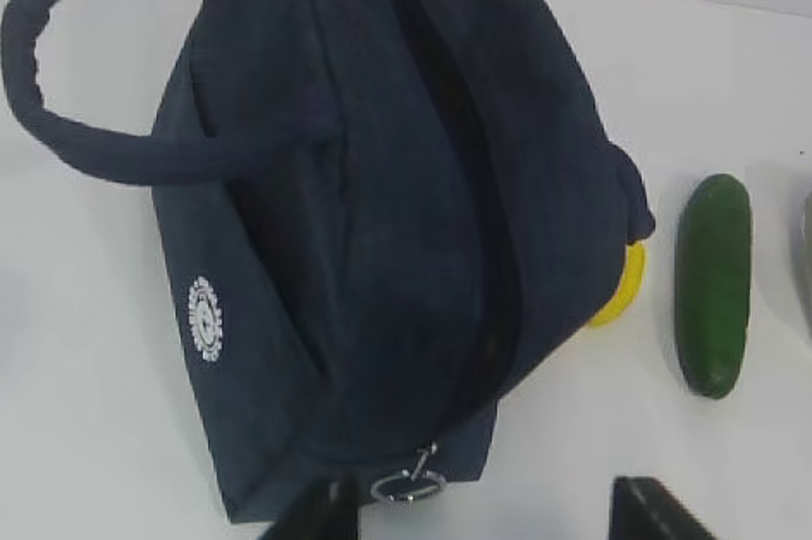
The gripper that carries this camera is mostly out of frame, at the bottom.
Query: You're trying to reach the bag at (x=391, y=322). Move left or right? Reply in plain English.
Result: The lateral correction needed for the bag at (x=391, y=322) is to the left.
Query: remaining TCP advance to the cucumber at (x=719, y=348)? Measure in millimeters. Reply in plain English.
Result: The approach-axis offset between the TCP and the cucumber at (x=719, y=348) is 298 millimeters.
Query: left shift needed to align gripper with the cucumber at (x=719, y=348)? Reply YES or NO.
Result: NO
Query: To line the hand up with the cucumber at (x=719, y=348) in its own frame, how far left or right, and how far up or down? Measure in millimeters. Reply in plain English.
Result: In the gripper frame, pointing the fingers straight at the cucumber at (x=719, y=348) calls for a shift of 123 millimeters to the right and 98 millimeters down.
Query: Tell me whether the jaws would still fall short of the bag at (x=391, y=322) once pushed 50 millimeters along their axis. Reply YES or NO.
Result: YES
